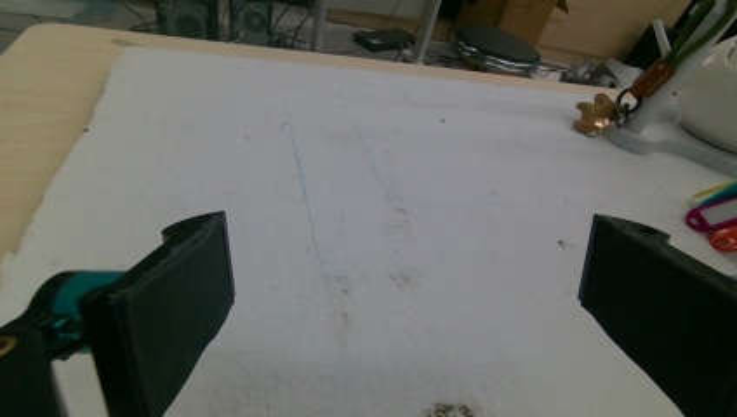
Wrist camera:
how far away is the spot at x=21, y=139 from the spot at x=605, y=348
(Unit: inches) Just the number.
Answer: 15.0
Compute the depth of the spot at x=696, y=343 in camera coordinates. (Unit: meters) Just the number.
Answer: 0.064
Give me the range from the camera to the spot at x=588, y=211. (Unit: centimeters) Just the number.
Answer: 29.9
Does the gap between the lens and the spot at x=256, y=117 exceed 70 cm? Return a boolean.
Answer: False
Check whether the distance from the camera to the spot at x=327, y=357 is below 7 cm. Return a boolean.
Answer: False
